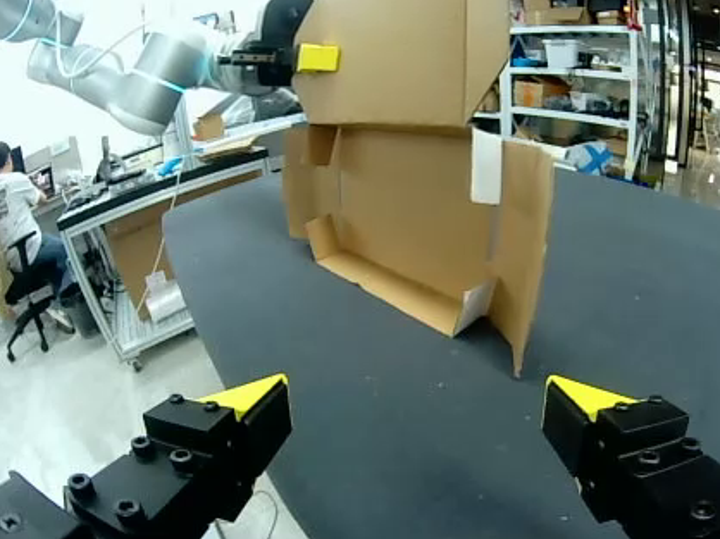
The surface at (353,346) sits 268 mm from the camera.
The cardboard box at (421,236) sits 308 mm from the camera.
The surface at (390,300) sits 314 mm from the camera.
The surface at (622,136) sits 2144 mm from the camera.
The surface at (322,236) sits 399 mm from the camera.
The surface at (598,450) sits 63 mm from the camera.
